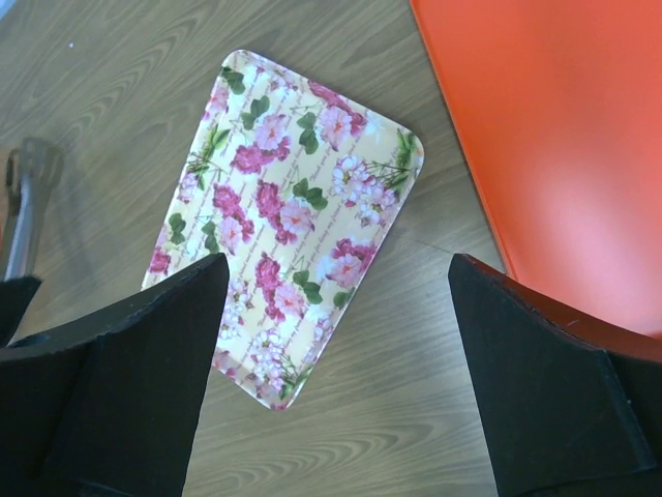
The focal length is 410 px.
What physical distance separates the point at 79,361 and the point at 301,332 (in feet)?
1.092

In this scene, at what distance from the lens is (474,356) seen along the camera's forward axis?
126 mm

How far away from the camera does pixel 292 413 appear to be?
41.7cm

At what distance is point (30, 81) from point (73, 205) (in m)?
0.168

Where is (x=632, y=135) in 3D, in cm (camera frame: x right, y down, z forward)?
(21.0, -8.3, 28.3)

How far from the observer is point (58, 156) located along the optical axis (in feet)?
1.649

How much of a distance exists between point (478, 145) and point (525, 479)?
0.274 meters

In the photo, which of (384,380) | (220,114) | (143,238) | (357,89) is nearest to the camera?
(357,89)

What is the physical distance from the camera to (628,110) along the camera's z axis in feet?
0.926

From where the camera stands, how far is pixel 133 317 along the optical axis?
88mm

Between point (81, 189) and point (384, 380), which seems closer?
point (384, 380)

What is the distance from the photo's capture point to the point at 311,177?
1.221 feet

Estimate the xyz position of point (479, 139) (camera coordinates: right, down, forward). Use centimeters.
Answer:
(11.4, -8.9, 31.9)

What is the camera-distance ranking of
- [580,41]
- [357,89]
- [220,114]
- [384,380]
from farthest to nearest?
[220,114] → [384,380] → [357,89] → [580,41]

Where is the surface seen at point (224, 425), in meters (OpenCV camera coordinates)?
(-0.124, 0.195, 0.453)

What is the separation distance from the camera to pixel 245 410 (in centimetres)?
44.0

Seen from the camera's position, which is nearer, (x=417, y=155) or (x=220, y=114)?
(x=417, y=155)

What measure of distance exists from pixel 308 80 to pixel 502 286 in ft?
0.977

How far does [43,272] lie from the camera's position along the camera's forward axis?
53.9cm

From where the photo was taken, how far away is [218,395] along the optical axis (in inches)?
17.74

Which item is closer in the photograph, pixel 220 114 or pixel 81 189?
pixel 220 114

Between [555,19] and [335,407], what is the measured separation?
37.6 centimetres

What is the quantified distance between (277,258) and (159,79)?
236 mm
